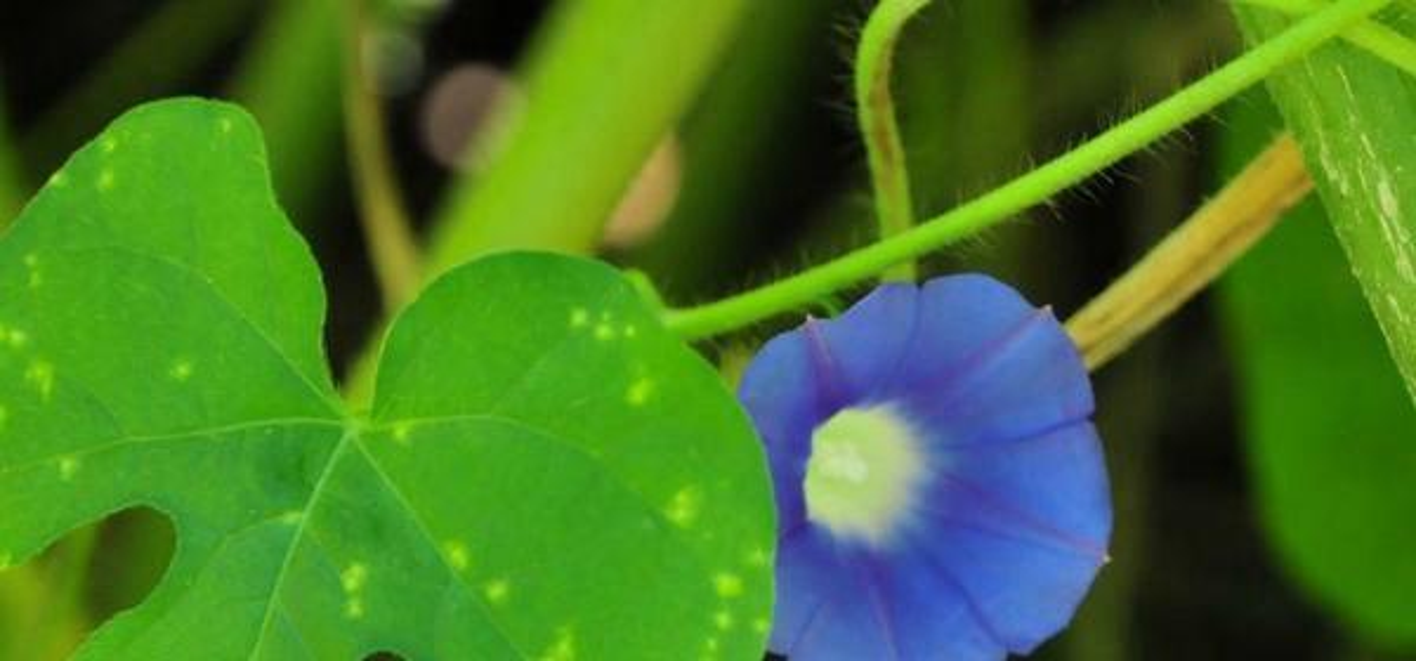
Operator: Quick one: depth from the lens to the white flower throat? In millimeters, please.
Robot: 450mm
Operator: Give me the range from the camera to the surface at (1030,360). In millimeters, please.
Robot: 422mm
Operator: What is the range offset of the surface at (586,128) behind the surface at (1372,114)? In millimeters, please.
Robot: 91mm
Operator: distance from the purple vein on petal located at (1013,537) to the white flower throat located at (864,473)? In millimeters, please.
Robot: 30mm
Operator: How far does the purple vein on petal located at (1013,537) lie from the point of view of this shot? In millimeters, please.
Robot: 424mm
